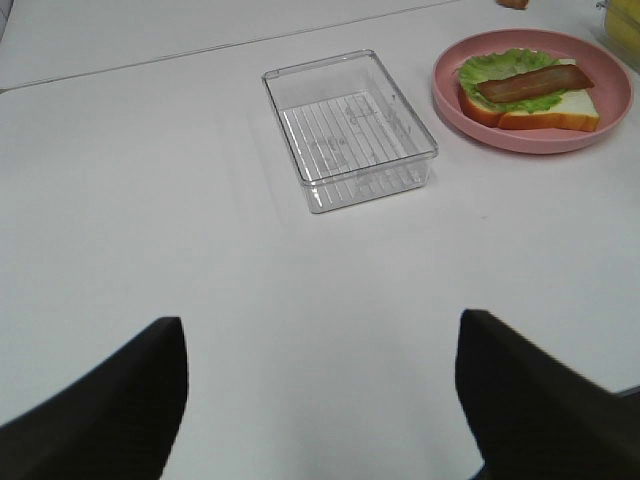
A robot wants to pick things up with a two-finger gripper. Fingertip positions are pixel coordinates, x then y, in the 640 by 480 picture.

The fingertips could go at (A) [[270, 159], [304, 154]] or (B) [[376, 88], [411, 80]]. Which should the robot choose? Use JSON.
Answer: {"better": "A", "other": "off_balance"}

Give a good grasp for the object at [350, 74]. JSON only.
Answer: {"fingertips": [[376, 122], [421, 113]]}

